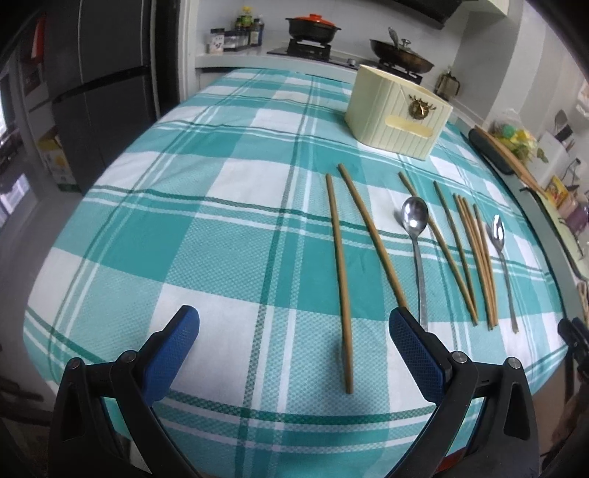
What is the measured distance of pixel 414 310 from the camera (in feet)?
0.55

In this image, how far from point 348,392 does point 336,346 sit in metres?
0.03

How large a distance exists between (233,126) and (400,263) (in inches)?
11.62

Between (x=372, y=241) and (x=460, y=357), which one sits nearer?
(x=460, y=357)

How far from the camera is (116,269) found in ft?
0.48

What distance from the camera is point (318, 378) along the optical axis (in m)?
0.13

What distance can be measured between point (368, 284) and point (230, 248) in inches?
4.57

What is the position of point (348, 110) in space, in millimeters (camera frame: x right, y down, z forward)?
(103, -246, 359)

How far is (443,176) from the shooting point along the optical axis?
13.01 inches

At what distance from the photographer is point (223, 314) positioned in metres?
0.14

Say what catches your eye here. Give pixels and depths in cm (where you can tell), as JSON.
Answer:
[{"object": "cream utensil holder", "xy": [398, 114], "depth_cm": 28.0}, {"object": "teal checked tablecloth", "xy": [221, 228], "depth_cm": 18.9}, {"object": "dark fridge", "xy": [92, 92]}]

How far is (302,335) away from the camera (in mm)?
145

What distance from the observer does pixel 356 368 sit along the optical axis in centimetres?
13.4

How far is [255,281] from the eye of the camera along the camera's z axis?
0.17 m

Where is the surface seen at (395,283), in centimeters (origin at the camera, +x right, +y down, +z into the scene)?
(8.7, 3.4, 17.8)

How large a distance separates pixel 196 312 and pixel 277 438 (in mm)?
90

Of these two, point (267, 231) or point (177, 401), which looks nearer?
point (177, 401)

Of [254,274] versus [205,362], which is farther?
[254,274]
